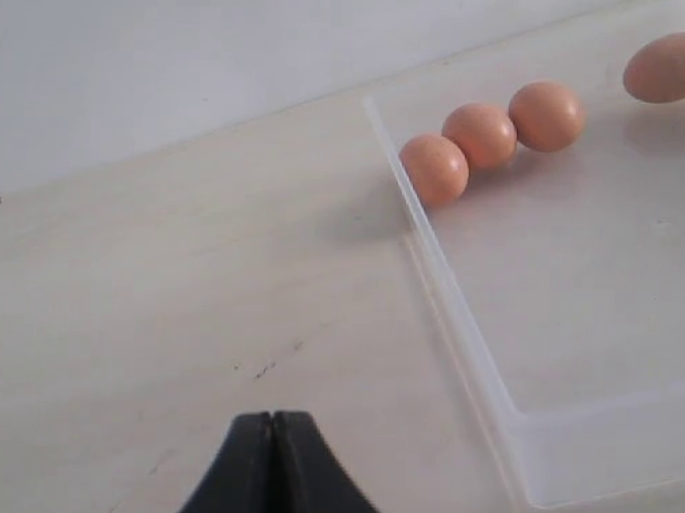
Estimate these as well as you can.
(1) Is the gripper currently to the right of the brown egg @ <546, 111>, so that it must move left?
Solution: no
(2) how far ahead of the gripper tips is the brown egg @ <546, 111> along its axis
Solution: 350 millimeters forward.
